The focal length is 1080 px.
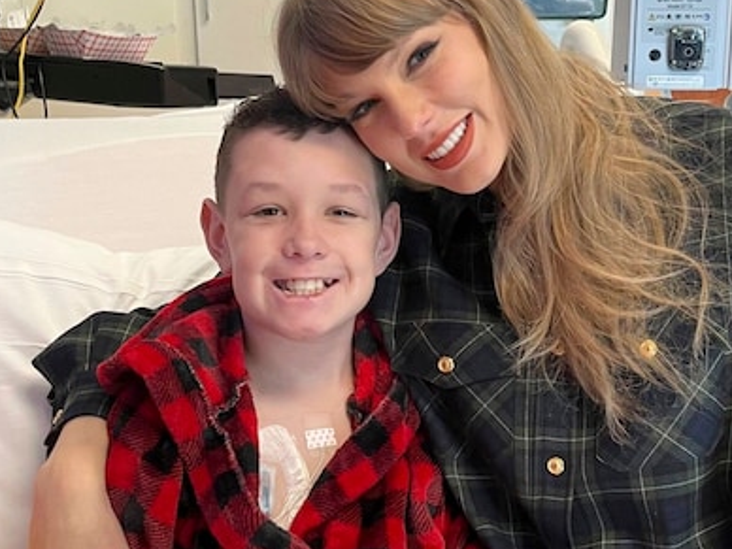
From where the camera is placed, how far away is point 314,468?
1096 mm

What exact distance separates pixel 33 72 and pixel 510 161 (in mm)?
1906

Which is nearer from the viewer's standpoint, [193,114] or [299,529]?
[299,529]

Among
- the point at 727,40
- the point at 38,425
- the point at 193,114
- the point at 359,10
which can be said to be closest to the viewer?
the point at 359,10

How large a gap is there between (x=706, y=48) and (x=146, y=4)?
3071mm

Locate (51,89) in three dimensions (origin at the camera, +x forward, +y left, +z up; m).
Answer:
(2.73, 0.78, 0.46)

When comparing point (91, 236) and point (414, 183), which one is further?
point (91, 236)

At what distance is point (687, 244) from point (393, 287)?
0.33 m

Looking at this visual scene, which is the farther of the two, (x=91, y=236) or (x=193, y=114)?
(x=193, y=114)

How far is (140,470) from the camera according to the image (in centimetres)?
106

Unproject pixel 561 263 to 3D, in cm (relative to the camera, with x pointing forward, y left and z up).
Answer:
(113, -21, 1)

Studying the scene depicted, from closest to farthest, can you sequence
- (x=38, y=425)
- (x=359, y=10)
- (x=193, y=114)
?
(x=359, y=10) < (x=38, y=425) < (x=193, y=114)

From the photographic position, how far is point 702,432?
1.11 m

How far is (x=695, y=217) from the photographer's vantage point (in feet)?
3.78

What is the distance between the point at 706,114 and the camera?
1219 mm

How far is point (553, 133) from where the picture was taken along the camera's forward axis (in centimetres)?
111

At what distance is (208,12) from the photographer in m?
4.22

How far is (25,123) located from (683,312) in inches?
57.9

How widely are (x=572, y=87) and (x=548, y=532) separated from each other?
0.48m

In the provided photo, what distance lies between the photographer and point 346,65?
1.04 meters

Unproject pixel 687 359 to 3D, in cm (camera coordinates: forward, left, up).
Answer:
(111, -34, -9)

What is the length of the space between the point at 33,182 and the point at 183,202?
240mm

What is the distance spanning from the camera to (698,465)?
111 cm
